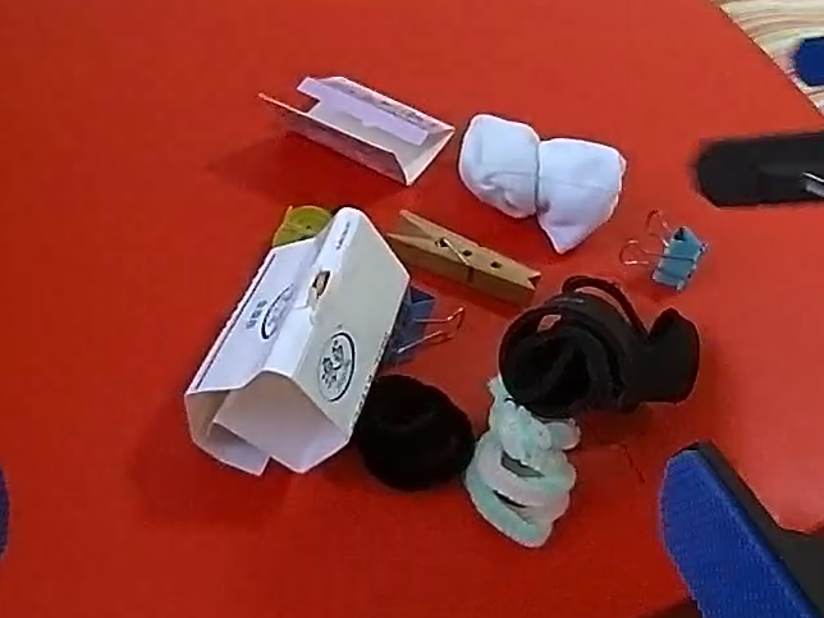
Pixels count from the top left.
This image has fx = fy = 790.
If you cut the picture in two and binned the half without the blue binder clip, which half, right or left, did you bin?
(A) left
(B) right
A
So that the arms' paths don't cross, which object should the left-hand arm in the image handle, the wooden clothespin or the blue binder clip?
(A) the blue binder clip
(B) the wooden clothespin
B
